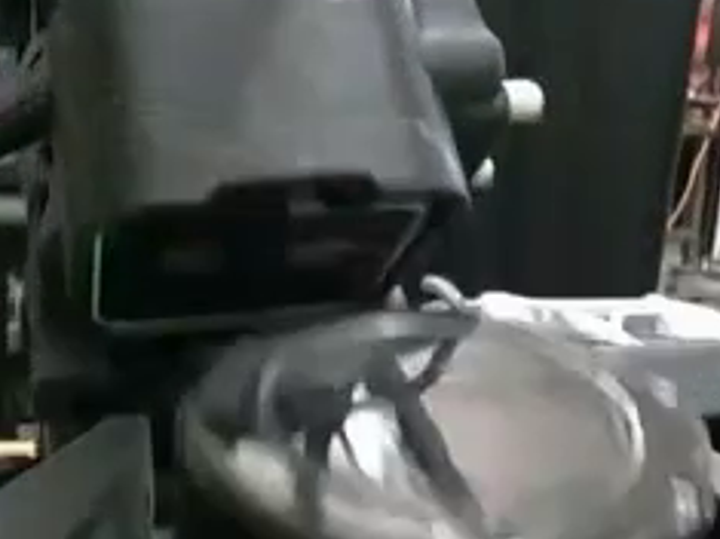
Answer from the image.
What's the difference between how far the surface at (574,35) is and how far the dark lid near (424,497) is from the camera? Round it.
around 7 feet
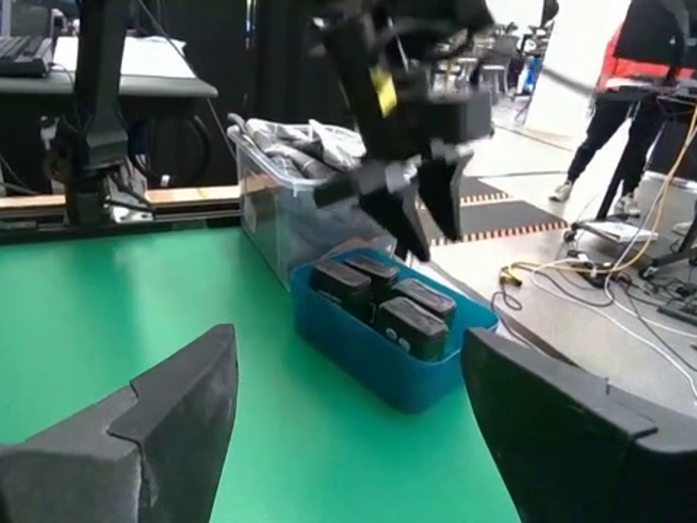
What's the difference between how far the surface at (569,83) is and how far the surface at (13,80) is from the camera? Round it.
around 14 feet
